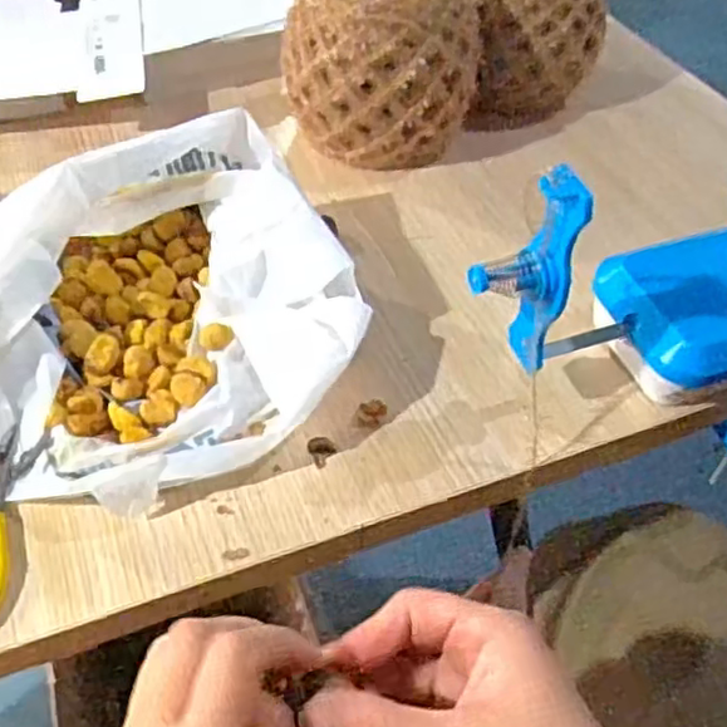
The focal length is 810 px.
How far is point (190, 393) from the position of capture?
0.467m

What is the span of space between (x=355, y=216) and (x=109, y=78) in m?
0.247

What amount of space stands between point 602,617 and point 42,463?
0.392m

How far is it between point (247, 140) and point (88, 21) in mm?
293

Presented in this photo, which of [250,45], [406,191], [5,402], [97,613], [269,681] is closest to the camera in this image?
[269,681]

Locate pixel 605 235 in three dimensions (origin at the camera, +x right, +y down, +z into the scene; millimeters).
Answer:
(184, -98, 617)

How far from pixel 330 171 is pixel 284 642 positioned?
0.430m

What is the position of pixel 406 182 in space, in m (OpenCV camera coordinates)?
(0.034, -0.145, 0.643)

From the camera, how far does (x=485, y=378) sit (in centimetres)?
50.9

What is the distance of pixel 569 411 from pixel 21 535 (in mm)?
319

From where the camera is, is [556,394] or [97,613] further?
[556,394]

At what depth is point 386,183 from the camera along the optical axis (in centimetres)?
64.2

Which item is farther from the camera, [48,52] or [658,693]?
[48,52]

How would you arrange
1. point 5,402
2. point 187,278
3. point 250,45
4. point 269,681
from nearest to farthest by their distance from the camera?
1. point 269,681
2. point 5,402
3. point 187,278
4. point 250,45

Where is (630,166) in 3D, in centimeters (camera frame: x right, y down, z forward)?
(22.0, -16.2, 66.6)

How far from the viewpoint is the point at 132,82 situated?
65.9cm

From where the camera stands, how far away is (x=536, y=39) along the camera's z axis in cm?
65.2

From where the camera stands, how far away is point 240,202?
1.685ft

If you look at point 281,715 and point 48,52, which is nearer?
point 281,715

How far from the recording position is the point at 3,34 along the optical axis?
0.680 meters

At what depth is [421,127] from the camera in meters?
0.619

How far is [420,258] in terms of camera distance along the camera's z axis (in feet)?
1.907

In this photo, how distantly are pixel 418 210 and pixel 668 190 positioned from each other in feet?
0.659
